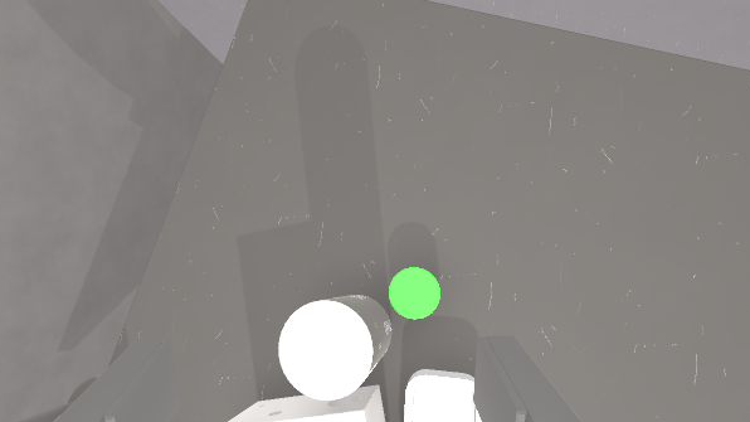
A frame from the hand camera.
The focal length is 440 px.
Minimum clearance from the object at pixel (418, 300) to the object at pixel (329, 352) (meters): 0.010
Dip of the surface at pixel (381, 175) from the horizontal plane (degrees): 0
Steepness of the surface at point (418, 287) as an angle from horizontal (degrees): 0
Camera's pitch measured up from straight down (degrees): 12
